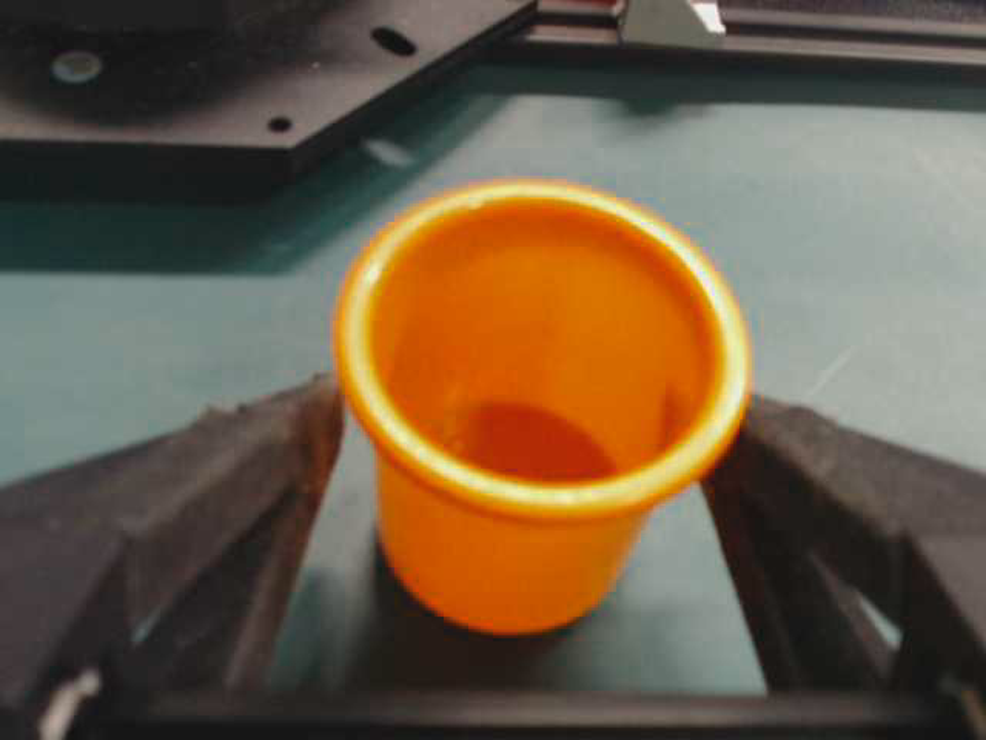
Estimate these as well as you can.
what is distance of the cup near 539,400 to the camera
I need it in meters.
0.180 meters
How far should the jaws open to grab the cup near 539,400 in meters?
0.055 meters
